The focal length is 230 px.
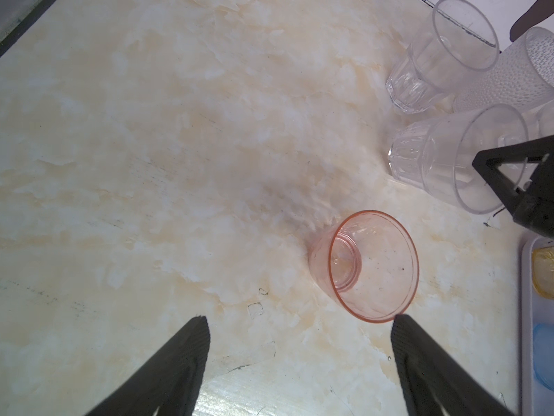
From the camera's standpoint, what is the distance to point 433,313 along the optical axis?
0.806 feet

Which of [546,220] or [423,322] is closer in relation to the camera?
[546,220]

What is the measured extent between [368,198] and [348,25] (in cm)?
22.8

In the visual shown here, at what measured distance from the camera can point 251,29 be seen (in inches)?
10.72

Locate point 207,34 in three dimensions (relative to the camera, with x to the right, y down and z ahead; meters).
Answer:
(-0.077, -0.182, 0.261)

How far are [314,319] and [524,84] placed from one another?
32.0cm

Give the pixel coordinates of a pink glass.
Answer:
(368,266)

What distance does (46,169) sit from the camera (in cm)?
21.3

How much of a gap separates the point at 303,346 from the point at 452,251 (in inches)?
8.02

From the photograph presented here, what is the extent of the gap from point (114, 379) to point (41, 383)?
0.045 metres

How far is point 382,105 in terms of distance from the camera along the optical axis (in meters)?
0.286

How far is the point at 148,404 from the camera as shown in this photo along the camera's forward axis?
6.6 cm

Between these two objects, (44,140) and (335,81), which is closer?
(44,140)

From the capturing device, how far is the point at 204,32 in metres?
0.261

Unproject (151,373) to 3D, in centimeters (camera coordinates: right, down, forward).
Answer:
(-3.4, 4.2, 7.0)

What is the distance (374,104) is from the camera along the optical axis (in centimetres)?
28.4

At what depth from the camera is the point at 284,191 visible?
0.797 feet
